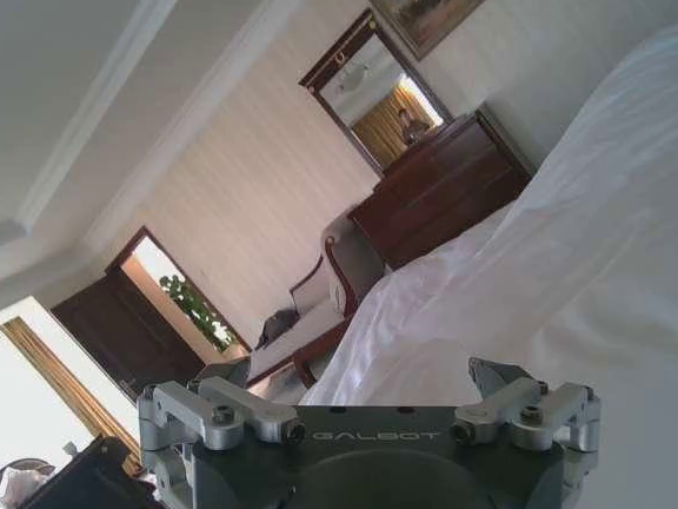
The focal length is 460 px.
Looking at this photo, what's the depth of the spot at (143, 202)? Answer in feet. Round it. Around 15 ft
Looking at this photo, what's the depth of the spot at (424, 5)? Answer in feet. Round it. Around 10 ft
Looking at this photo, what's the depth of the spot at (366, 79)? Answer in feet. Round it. Around 11 ft
